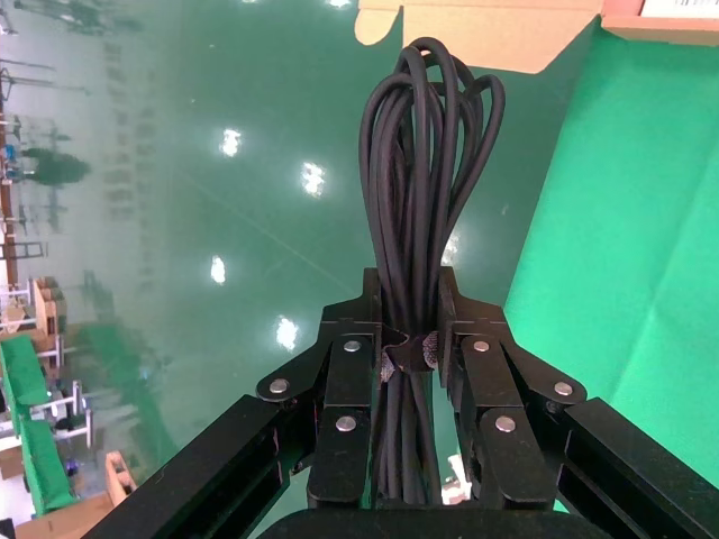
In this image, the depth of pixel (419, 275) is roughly 6.0 in.
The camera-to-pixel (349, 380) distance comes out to 4.2 in.
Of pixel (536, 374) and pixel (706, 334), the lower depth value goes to pixel (536, 374).
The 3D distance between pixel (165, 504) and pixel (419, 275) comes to 3.8 in.
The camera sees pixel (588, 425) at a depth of 3.7 in.
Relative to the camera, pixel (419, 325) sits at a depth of 6.1 in.
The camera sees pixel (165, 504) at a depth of 3.1 in.
